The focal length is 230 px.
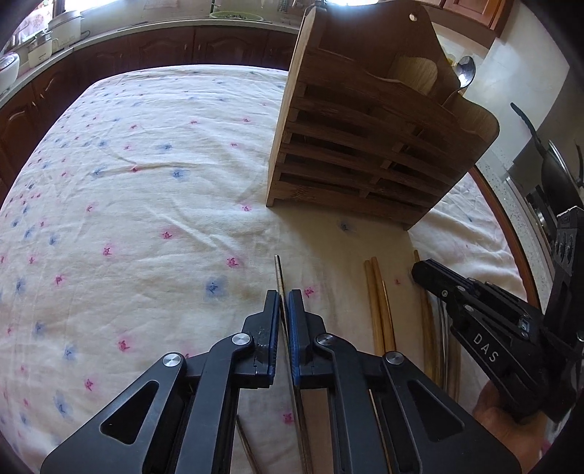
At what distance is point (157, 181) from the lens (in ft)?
0.51

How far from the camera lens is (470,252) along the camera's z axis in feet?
0.69

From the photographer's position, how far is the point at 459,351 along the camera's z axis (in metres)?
0.14

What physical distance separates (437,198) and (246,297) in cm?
16.9

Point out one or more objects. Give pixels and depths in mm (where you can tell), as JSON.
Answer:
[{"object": "flowered tablecloth", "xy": [127, 190], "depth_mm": 145}, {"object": "pan", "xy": [548, 164]}, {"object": "wooden utensil holder", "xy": [369, 142], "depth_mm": 118}, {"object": "spoon", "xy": [465, 73]}, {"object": "metal chopstick", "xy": [279, 272], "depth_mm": 141}]

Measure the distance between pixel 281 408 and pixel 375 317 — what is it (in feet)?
0.28

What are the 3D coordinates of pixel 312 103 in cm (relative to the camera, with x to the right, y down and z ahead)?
(1.6, -6.9, 9.9)

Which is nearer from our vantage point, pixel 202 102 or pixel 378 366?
pixel 378 366

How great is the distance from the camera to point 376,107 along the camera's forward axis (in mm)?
97

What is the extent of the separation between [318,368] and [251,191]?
5.40 inches

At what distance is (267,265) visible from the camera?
5.60 inches

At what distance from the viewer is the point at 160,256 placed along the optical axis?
0.13 m

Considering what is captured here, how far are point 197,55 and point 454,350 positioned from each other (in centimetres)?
130.7

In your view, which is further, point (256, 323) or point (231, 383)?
point (256, 323)

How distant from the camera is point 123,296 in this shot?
0.353ft

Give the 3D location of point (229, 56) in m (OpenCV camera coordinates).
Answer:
(-0.252, -0.900, 0.817)

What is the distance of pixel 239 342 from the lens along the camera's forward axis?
0.07 meters

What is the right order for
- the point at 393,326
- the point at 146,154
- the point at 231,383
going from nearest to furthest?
the point at 231,383 → the point at 393,326 → the point at 146,154
